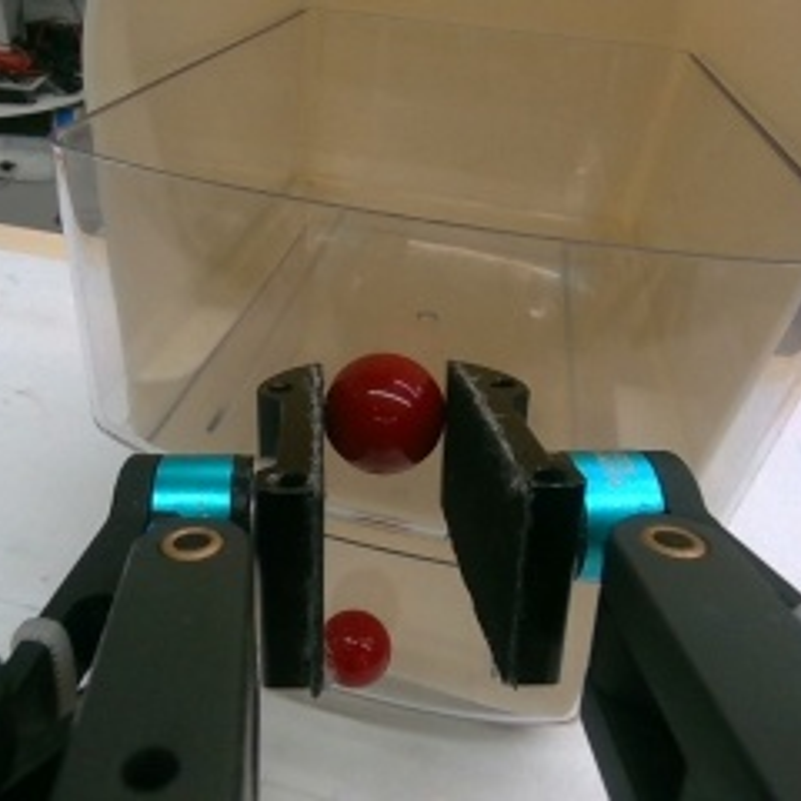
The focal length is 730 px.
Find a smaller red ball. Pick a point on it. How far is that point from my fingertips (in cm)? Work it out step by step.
Where the fingertips would meet: at (366, 442), depth ≈ 11.2 cm
Smaller red ball: at (358, 645), depth ≈ 16.3 cm
Forward = object depth - fingertip depth = 16.3 - 11.2 = 5.1 cm
Right of the fingertips ≈ 0.2 cm
Down from the fingertips ≈ 4.9 cm
Straight-line distance = sqrt(forward^2 + right^2 + down^2) = sqrt(5.1^2 + 0.2^2 + 4.9^2) = 7.1 cm
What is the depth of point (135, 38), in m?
0.145
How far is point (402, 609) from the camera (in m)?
0.176
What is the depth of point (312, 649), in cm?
8.0
